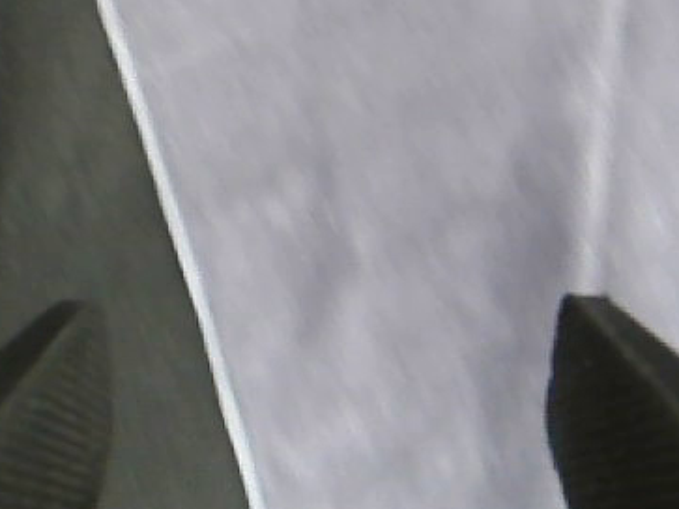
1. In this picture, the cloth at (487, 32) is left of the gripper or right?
right
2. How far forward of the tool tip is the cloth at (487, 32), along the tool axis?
0.26 metres
